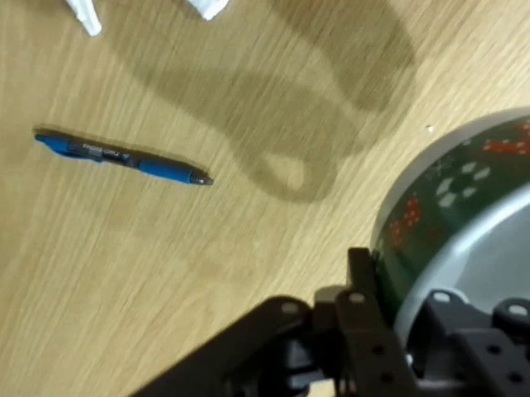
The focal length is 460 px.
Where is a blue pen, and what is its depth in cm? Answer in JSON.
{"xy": [122, 157], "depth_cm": 33.4}
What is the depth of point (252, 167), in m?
0.319
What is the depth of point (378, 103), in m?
0.278
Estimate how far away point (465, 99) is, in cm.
26.6
